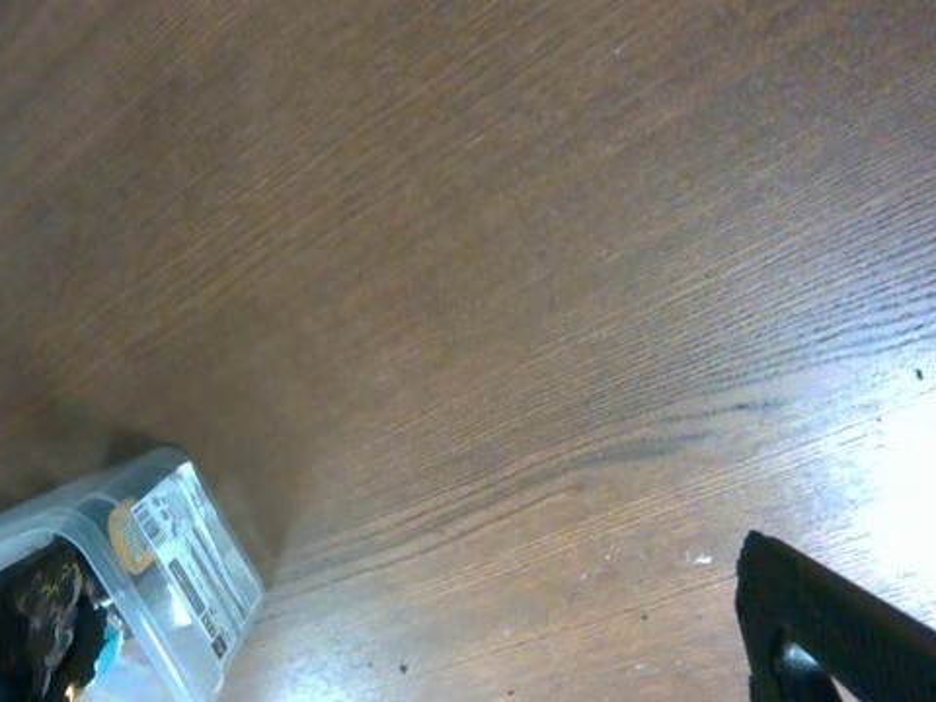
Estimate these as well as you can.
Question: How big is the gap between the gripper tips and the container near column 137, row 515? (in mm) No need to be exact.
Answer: 228 mm.

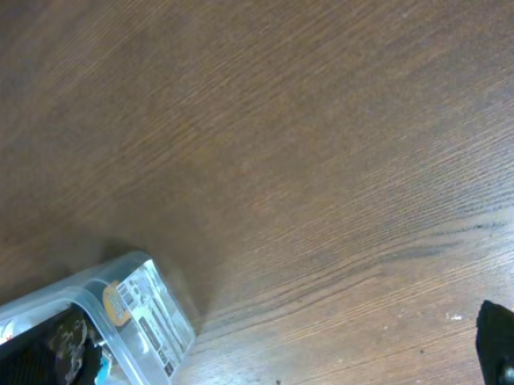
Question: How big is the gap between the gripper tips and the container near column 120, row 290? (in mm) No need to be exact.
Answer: 231 mm.

